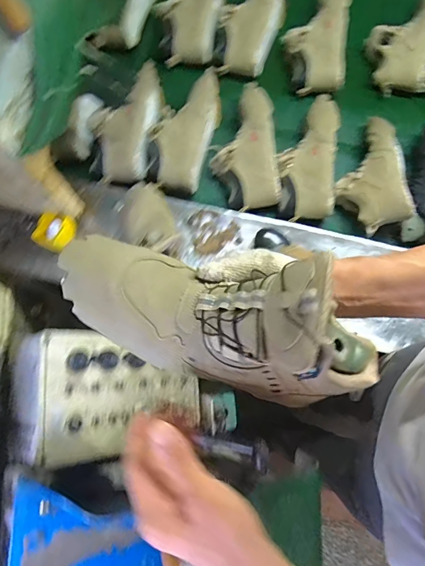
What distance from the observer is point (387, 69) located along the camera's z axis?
3.014 ft

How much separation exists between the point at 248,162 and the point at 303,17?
495 millimetres

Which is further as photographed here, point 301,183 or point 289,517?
point 301,183

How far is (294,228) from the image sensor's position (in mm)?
814

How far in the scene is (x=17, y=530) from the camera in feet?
1.75

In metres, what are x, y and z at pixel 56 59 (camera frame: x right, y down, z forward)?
(-0.233, -0.335, 0.572)

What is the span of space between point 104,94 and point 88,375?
533 millimetres

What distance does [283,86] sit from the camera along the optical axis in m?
0.93

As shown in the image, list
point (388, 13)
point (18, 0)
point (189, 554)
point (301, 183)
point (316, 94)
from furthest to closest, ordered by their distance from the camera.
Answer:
point (388, 13) → point (316, 94) → point (301, 183) → point (18, 0) → point (189, 554)

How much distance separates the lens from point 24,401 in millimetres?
679

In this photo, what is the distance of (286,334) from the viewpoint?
0.924ft

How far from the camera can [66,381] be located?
673 mm

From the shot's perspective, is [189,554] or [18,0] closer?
[189,554]

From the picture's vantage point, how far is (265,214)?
862 millimetres

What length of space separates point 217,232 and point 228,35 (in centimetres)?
50.5

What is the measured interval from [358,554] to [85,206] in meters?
1.41

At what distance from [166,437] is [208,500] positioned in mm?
55

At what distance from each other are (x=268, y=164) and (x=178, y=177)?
19.8cm

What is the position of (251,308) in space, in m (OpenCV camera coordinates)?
(0.031, 0.021, 0.308)

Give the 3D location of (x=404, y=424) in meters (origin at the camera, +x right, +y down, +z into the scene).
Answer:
(0.240, 0.176, 0.478)

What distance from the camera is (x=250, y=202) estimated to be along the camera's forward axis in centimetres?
86.1

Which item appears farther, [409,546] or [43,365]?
[43,365]

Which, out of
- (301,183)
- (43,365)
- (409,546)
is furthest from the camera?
(301,183)
